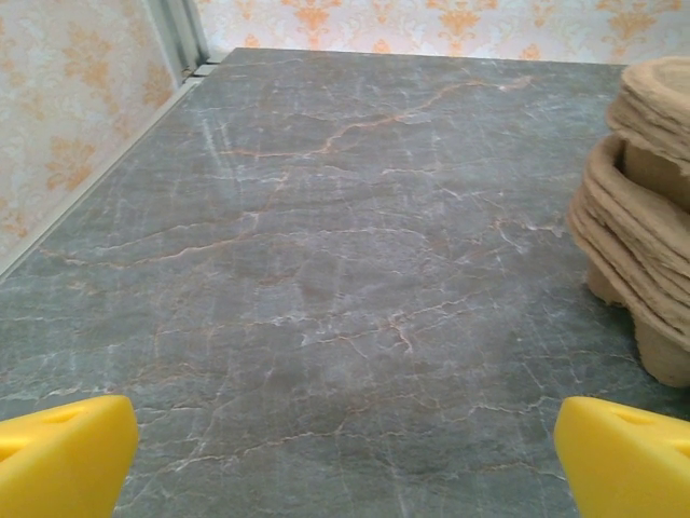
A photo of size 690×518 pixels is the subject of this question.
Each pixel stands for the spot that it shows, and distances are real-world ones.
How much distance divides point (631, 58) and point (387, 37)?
0.220m

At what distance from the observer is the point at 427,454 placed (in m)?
0.161

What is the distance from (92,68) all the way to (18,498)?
1.332 ft

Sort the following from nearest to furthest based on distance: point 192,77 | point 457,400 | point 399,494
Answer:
point 399,494 → point 457,400 → point 192,77

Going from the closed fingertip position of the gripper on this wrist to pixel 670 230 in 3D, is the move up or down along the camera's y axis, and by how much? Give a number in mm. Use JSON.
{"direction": "up", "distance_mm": 44}

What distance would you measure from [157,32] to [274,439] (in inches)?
17.28

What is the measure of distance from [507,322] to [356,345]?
0.072 m

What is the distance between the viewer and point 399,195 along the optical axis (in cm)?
26.3

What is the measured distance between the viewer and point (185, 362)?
0.642 ft

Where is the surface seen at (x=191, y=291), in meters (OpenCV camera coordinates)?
(-0.078, 0.017, 0.224)

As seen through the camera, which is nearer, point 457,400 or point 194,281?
point 457,400

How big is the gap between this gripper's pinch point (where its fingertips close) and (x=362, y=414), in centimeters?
8.6

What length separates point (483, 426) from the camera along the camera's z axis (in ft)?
0.548

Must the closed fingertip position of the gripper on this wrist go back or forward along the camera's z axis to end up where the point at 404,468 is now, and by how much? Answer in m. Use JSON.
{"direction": "forward", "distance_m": 0.065}

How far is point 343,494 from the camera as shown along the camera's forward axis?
0.154 m

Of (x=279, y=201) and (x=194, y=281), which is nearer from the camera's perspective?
(x=194, y=281)

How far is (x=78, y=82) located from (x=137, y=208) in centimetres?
17.3

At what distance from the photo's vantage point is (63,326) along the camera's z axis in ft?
0.703

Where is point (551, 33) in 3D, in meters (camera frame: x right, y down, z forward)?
(0.190, -0.203, 0.377)

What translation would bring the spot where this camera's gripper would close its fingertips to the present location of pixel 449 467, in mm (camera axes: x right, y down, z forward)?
(40, 43, 64)

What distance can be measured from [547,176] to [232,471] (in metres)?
0.241

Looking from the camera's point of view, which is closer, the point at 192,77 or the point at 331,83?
the point at 331,83

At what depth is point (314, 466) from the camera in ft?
0.530

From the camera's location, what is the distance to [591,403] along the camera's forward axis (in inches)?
3.31

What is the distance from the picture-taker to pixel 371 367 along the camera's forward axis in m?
0.187

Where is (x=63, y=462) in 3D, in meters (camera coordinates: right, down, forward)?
(-0.047, 0.034, 0.071)

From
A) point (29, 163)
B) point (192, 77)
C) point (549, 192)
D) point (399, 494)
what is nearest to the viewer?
point (399, 494)
